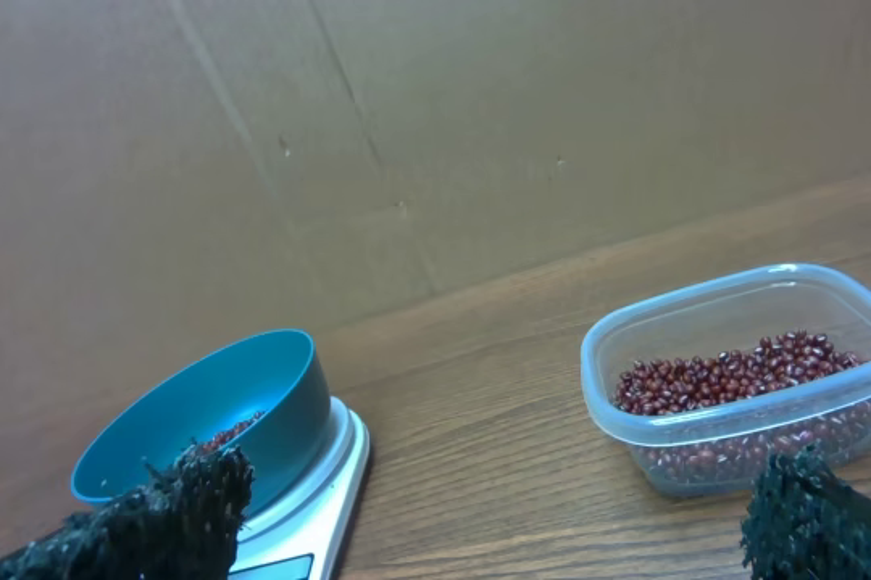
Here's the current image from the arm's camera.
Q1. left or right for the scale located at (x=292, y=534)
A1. left

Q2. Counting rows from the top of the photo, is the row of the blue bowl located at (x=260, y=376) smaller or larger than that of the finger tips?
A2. smaller

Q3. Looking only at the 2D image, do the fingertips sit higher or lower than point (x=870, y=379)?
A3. lower

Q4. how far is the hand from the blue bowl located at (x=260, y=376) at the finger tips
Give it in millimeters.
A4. 404 millimeters

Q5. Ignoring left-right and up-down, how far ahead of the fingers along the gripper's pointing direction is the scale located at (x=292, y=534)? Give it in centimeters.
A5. 16.6 centimeters

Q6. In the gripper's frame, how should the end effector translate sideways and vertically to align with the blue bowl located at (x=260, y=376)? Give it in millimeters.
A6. left: 208 millimeters / down: 180 millimeters

